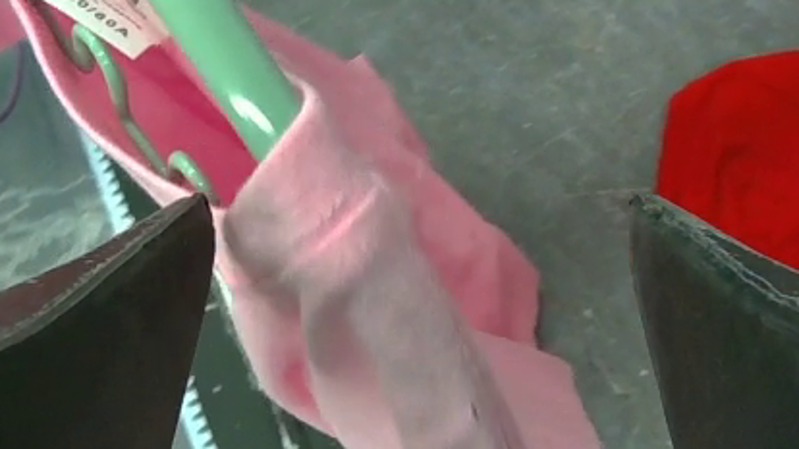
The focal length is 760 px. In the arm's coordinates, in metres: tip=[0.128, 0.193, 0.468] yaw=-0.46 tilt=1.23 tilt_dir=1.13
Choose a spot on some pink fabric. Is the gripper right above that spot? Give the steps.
Pink fabric: at (383, 307)
Spot straight below the gripper: (419, 216)
Gap right in the image ≈ -0.005 m
Gap up in the image ≈ -0.019 m
Image right, in the arm's axes = (cos(yaw), sin(yaw)) = (cos(-0.46), sin(-0.46)) = (0.896, -0.444)
Image up, in the arm's axes = (-sin(yaw), cos(yaw)) = (0.444, 0.896)
Move = gap right × image right + gap up × image up = -0.005 × (0.896, -0.444) + (-0.019) × (0.444, 0.896) = (-0.013, -0.015) m
Goal = tip + move = (0.128, 0.193) + (-0.013, -0.015) = (0.115, 0.178) m
Length of the move = √((-0.013)² + (-0.015)²) = 0.01985 m
Lined up (within 0.02 m)? 0.01985 < 0.02, so yes
